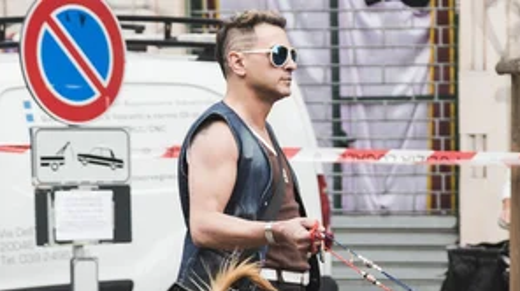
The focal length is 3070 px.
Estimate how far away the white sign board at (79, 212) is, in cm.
1448.6
